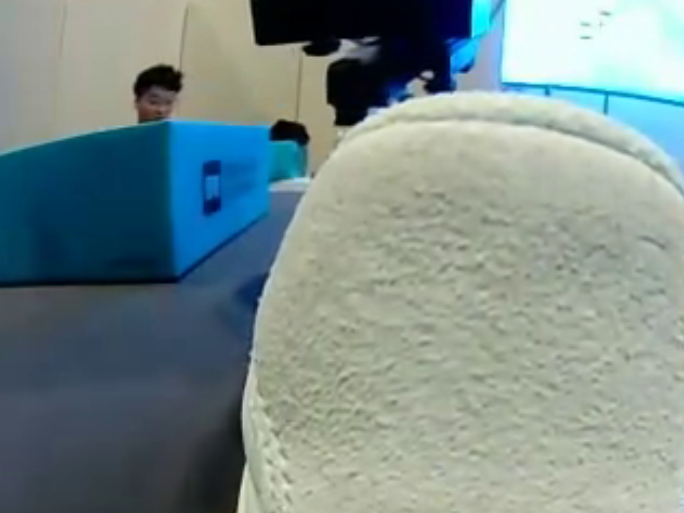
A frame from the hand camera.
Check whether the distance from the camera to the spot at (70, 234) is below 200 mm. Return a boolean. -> false
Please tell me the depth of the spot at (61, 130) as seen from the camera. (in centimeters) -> approximately 204.7 cm
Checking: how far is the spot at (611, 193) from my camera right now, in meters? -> approximately 0.046 m
